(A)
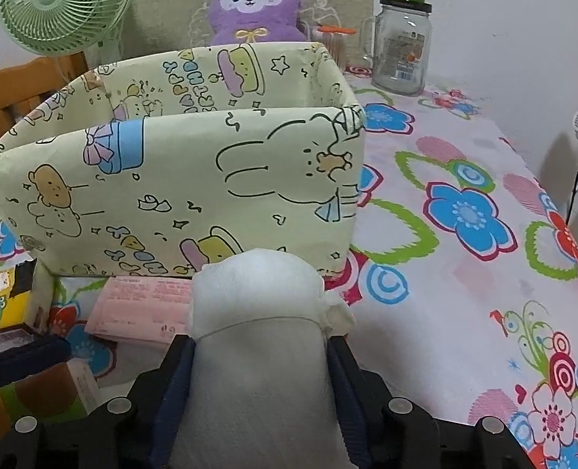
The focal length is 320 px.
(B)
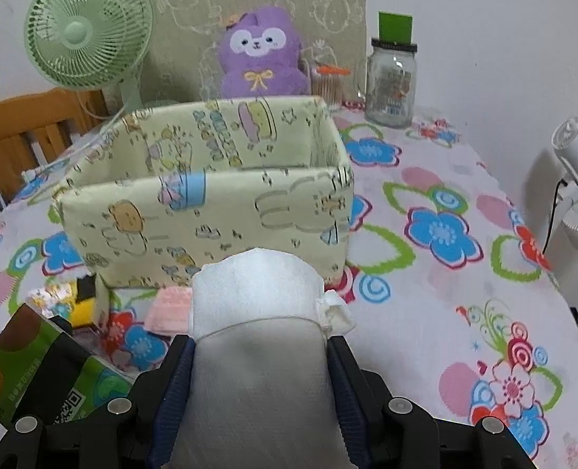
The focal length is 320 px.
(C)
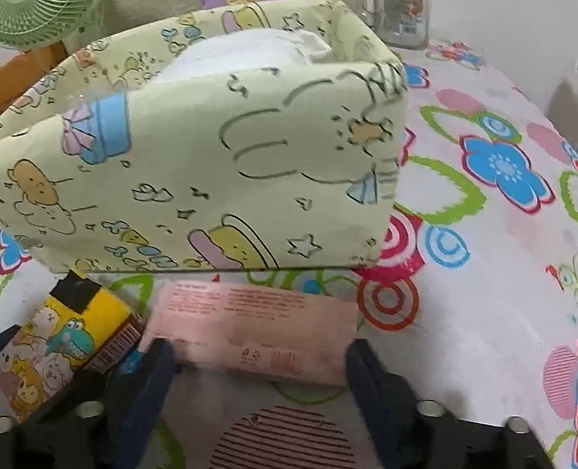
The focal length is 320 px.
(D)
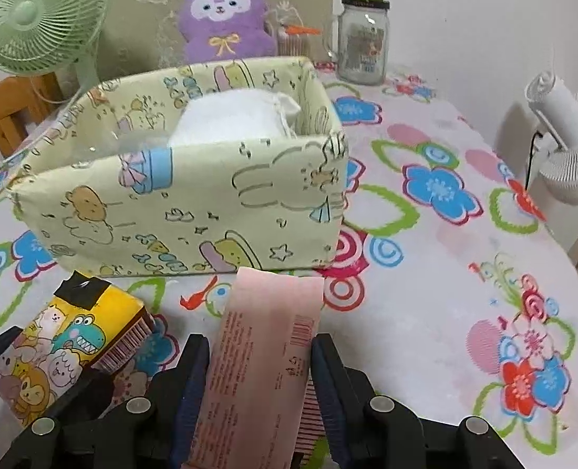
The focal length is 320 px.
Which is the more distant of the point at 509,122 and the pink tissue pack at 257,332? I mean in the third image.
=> I think the point at 509,122.
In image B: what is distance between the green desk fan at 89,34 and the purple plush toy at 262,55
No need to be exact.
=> They're about 265 millimetres apart.
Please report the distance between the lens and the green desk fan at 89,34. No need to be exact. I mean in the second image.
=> Depth: 322 millimetres.
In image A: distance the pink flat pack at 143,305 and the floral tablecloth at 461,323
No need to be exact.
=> Roughly 174 millimetres.
